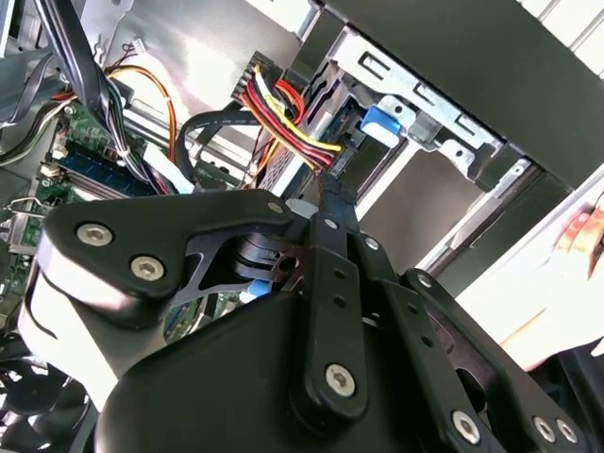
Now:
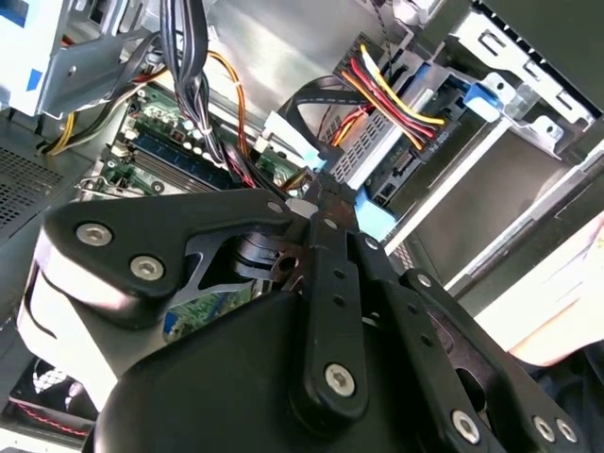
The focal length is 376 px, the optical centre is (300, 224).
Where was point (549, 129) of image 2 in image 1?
[459, 153]
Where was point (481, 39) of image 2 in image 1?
[362, 62]
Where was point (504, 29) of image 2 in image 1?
[384, 51]
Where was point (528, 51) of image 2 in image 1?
[415, 74]
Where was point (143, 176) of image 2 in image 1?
[82, 195]
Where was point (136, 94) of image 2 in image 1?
[63, 111]
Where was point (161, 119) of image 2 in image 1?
[93, 136]
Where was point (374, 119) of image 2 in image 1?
hidden
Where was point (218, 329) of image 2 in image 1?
on the gripper
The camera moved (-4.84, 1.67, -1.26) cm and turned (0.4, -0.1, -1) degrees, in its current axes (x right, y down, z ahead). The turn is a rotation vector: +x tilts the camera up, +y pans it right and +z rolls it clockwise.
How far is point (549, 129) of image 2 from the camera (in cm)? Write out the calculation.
Same point in image 1: (459, 153)
Lens distortion: small
With the camera's turn undone = (459, 153) rotated by (-0.4, 0.1, 1) degrees = (461, 158)
Disparity in x = 461 - 549 = -88 px
Pixels from centre = 461 - 300 = 161 px
Depth = (focal length * move right - pixels from centre * move ahead) / disparity = (376 * (-4.84) - 161 * (-1.26)) / (-88) = (-1819.84 - (-202.86)) / (-88) = -1616.98 / (-88) = 18.4 cm
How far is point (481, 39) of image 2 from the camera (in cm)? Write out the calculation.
Same point in image 1: (362, 62)
Lens distortion: small
With the camera's turn undone = (362, 62) rotated by (-0.4, 0.1, 1) degrees = (365, 66)
Disparity in x = 365 - 481 = -116 px
Pixels from centre = 365 - 300 = 65 px
Depth = (focal length * move right - pixels from centre * move ahead) / disparity = (376 * (-4.84) - 65 * (-1.26)) / (-116) = (-1819.84 - (-81.9)) / (-116) = -1737.94 / (-116) = 15.0 cm
